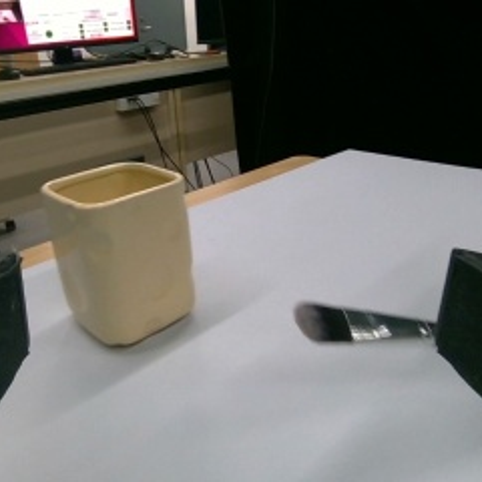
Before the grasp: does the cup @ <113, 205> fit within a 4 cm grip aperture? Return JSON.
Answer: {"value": false}
